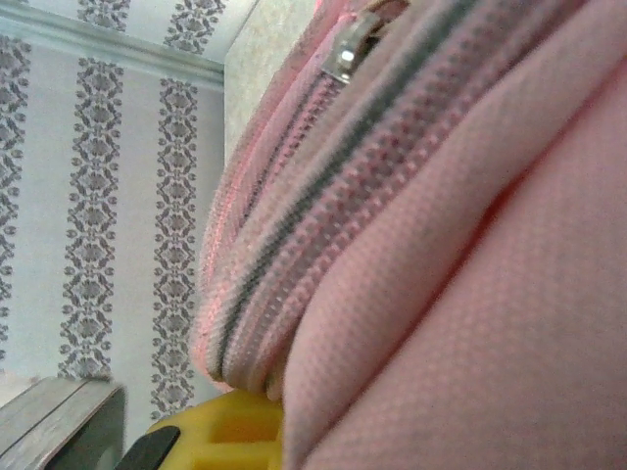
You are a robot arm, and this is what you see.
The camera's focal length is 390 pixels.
<question>How far back from the lens is pixel (237, 323), in cm? Number only.</question>
<answer>6.9</answer>
<question>Pixel (244, 336) is how far from the camera, in cm? Number only.</question>
<answer>6.8</answer>
<question>Quick one: how much further out is pixel (192, 182) than pixel (62, 267), in cm? Number only.</question>
<answer>13.1</answer>
<question>Report the depth value at pixel (184, 233). (Unit: cm) Number only.</question>
<answer>70.2</answer>
<question>Estimate how far from the lens pixel (248, 109) is. (Unit: cm) Number only.</question>
<answer>60.2</answer>
